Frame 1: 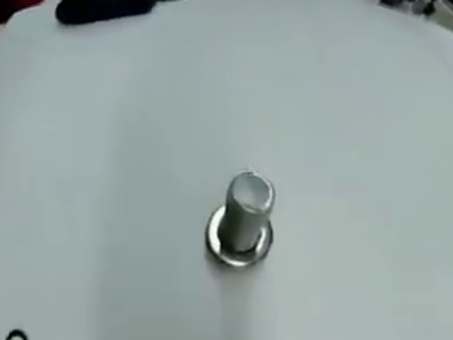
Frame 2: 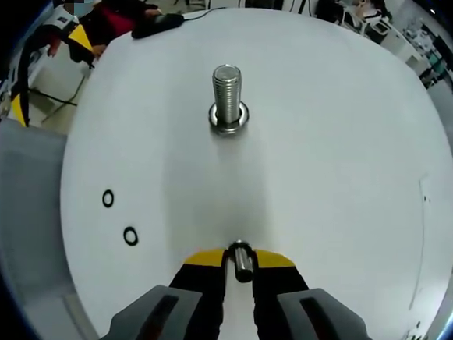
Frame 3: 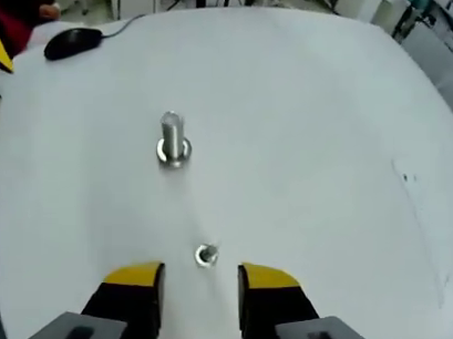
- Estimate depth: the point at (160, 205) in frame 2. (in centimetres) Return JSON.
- {"answer_cm": 13.8}
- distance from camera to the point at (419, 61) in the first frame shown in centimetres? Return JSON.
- {"answer_cm": 30.8}
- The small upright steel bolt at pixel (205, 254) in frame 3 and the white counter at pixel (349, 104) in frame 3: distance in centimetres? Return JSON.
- {"answer_cm": 33.0}
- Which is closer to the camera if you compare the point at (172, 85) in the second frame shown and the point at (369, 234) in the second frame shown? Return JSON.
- {"answer": "point at (369, 234) in the second frame shown"}
